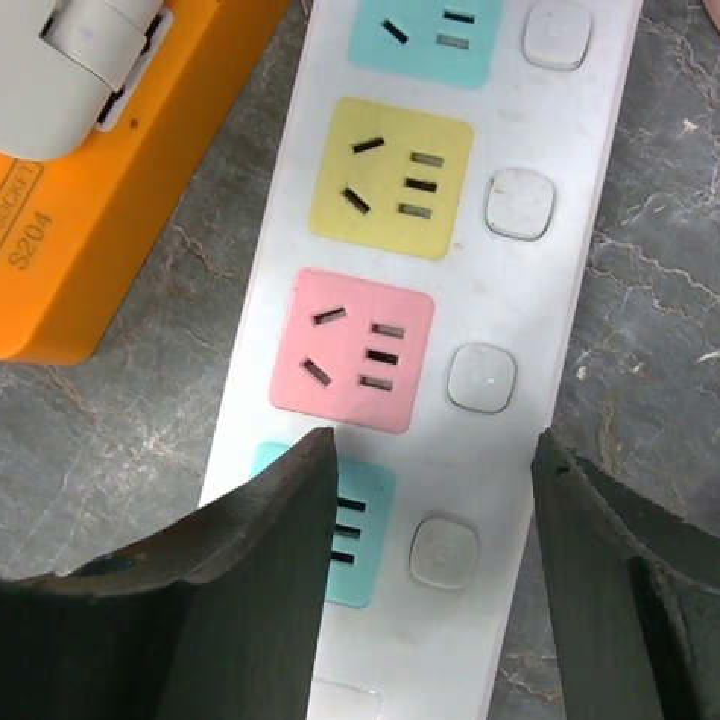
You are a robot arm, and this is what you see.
- the orange plastic power strip at (0,246) L/R of the jaws: left
- gap fingertips the white adapter at (8,67): 119mm
- gap fingertips the white power strip at (403,337): 25mm
- the orange plastic power strip at (0,246) along-axis offset from the gripper tips: 38mm
